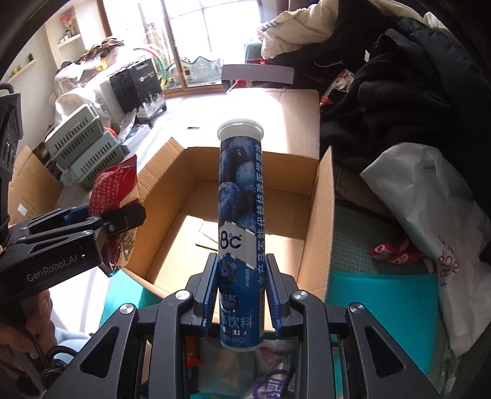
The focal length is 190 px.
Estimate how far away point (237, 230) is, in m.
0.099
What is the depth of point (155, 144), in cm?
128.8
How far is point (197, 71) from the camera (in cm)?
194.7
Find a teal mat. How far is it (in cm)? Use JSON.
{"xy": [380, 303], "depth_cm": 19.7}
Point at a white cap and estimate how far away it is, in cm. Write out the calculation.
Position in the image: (240, 130)
Opposite edges: (217, 130), (263, 129)
Size in the image = √((263 − 217)² + (130 − 129)²) = 46 px
Real size ≈ 2.9 cm
Depth = focal length × real size ÷ size in the image = 190 × 2.9 ÷ 46 = 12.0 cm
